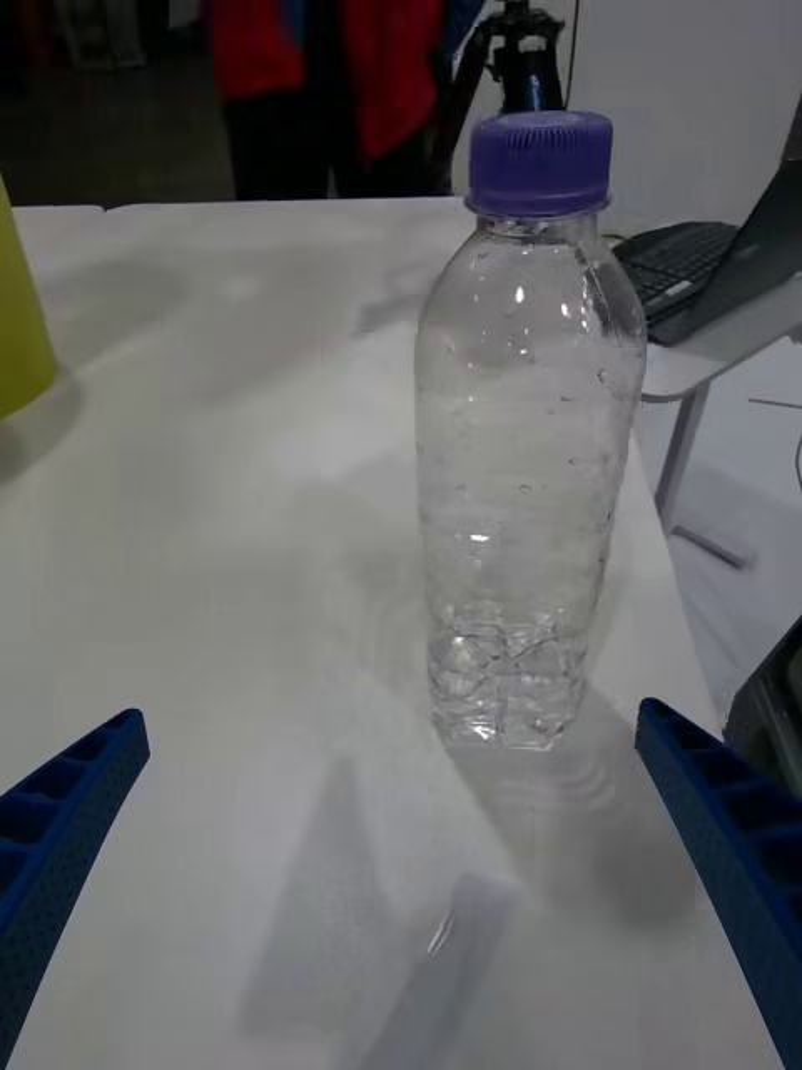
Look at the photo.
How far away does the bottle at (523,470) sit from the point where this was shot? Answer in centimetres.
17.2 centimetres.
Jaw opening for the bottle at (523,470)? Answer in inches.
2.2 inches.
